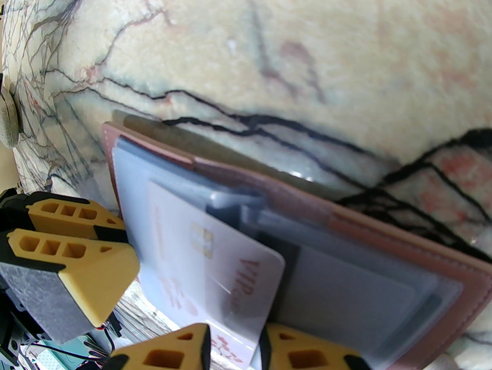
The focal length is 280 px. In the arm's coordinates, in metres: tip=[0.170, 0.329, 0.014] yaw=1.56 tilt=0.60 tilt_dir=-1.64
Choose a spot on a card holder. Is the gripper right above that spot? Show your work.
Card holder: pixel (455, 295)
Spot straight below the gripper: (244, 312)
Gap right in the image ≈ 0.063 m
Gap up in the image ≈ 0.033 m
Image right, in the arm's axes = (cos(yaw), sin(yaw)) = (cos(1.56), sin(1.56)) = (0.011, 1.000)
Image up, in the arm's axes = (-sin(yaw), cos(yaw)) = (-1.000, 0.011)
Move = gap right × image right + gap up × image up = 0.063 × (0.011, 1.000) + 0.033 × (-1.000, 0.011) = (-0.032, 0.063) m
Target = tip + move = (0.170, 0.329) + (-0.032, 0.063) = (0.138, 0.392) m
Length of the move = √((-0.032)² + 0.063²) = 0.071 m
Lined up (within 0.02 m)? 0.071 ≥ 0.02, so no
